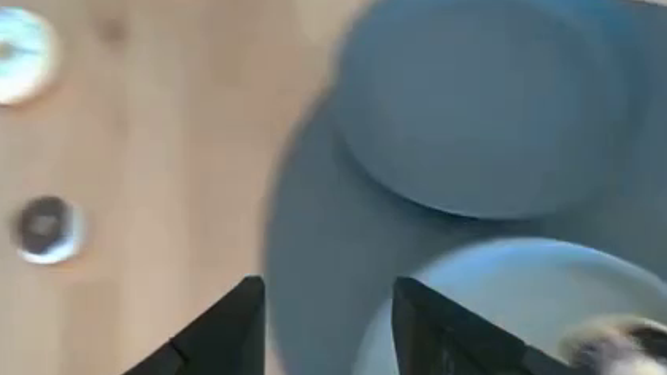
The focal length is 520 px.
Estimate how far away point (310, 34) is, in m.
0.396
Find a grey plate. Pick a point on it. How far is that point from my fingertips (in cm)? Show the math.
Where the fingertips would meet: at (326, 318), depth ≈ 10.9 cm
Grey plate: at (489, 94), depth ≈ 34.6 cm
Forward = object depth - fingertip depth = 34.6 - 10.9 = 23.7 cm
Right of the fingertips ≈ 13.3 cm
Down from the fingertips ≈ -10.9 cm
Straight-line distance = √(forward² + right² + down²) = √(23.7² + 13.3² + (-10.9)²) = 29.3 cm
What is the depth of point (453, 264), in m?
0.309
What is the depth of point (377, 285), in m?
0.321
